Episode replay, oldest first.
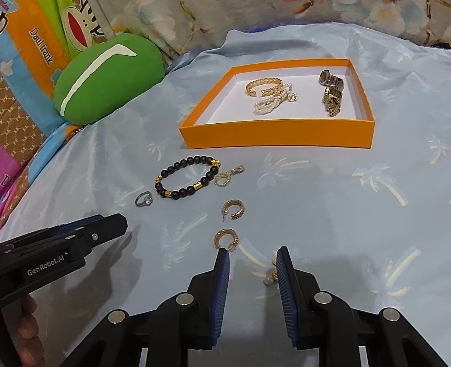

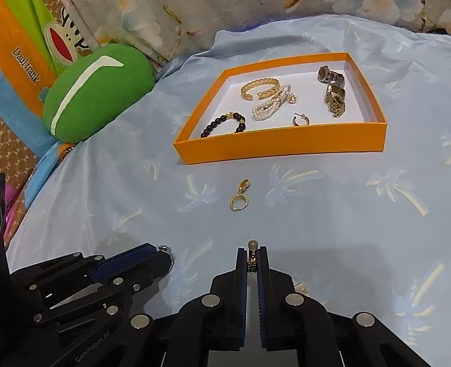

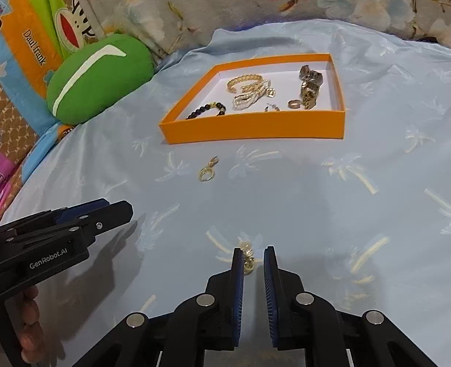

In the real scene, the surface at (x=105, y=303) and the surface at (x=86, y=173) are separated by 22.6 cm, point to point.
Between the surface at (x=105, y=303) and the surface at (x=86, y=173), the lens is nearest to the surface at (x=105, y=303).
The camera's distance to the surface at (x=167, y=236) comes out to 17.8 cm.
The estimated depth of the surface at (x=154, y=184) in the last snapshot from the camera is 23.1 cm.
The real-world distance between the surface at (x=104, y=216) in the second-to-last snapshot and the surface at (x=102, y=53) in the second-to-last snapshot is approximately 56.2 cm.
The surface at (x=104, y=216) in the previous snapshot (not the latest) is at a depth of 24.9 cm.
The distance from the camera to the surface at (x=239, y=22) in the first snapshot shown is 46.8 cm.
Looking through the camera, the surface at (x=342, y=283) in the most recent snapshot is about 11.2 cm away.
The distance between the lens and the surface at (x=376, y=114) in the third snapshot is 20.9 cm.
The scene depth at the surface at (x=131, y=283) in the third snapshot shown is 15.5 cm.
